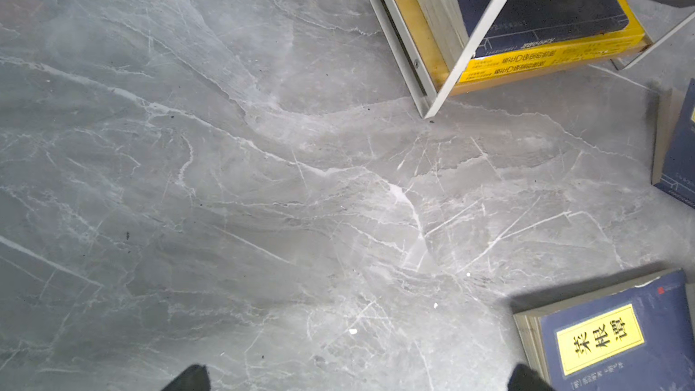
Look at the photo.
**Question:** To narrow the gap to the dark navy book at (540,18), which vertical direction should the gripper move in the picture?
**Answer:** up

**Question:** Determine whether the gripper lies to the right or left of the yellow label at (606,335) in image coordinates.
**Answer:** left

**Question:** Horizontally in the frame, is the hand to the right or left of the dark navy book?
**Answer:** left

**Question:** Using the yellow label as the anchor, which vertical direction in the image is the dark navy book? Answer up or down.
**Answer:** up

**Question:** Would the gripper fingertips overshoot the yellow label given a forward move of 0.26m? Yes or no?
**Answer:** yes

